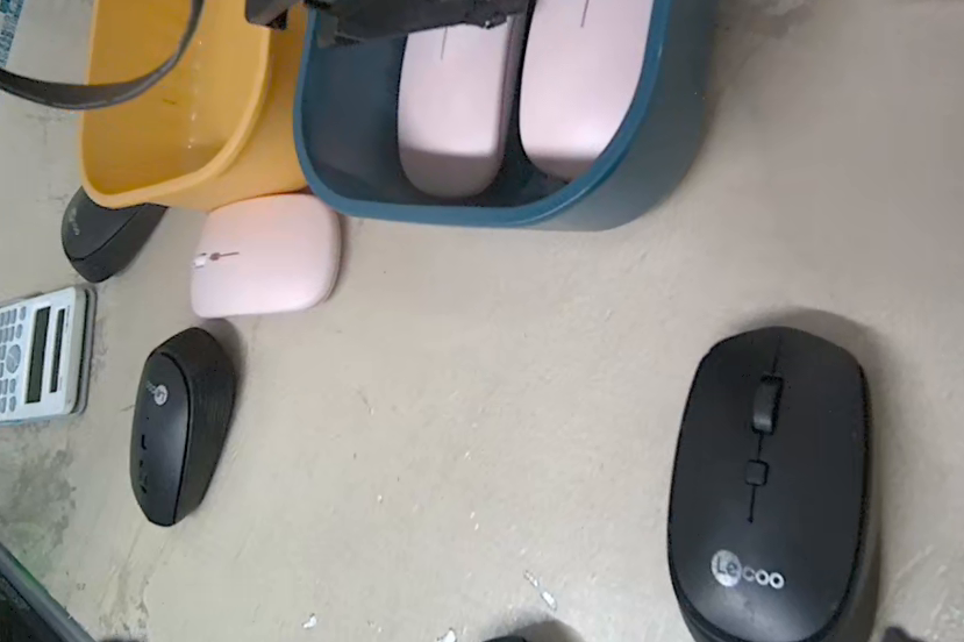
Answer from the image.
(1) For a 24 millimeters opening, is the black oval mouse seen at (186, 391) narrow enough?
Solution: No
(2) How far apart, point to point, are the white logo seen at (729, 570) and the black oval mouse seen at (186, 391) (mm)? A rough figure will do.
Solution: ~288 millimeters
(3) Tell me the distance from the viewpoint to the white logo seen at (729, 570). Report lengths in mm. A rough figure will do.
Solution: ~226 millimeters
